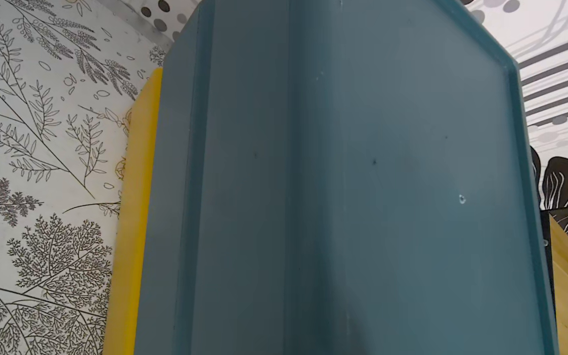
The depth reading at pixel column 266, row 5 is 0.126m.
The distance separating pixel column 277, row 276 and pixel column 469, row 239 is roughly 0.111m.
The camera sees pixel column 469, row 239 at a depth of 0.155m.
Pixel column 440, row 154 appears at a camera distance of 0.154m.
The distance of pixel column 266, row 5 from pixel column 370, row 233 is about 0.084m.
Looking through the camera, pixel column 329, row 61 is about 0.106m away.
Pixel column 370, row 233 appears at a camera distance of 0.112m.
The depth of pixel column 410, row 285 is 0.121m.
